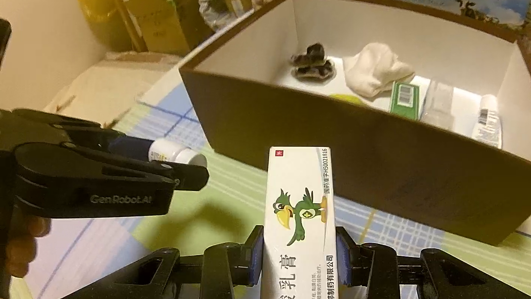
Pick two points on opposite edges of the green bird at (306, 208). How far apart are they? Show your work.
Actual size ≈ 2.6 cm
Edge pixels: (278, 220), (326, 201)
Size in pixels = √((326 - 278)² + (220 - 201)²) = 52 px
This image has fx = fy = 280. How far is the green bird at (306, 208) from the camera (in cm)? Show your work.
Depth = focal length × actual size / size in pixels = 280 × 2.6 / 52 = 14.0 cm
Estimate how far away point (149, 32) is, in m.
1.040
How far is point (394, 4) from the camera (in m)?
0.322
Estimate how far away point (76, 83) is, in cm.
113.6
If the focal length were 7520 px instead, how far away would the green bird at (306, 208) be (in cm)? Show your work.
Depth = focal length × actual size / size in pixels = 7520 × 2.6 / 52 = 376.0 cm
